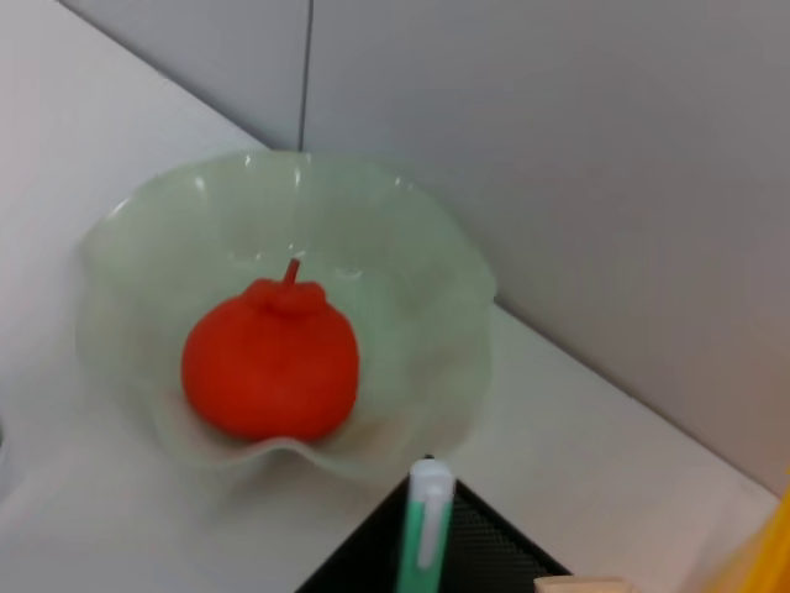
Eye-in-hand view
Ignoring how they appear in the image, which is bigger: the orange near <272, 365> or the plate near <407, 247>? The plate.
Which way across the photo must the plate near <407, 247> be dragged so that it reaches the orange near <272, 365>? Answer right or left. Left.
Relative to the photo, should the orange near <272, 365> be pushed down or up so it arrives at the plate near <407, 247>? Up.
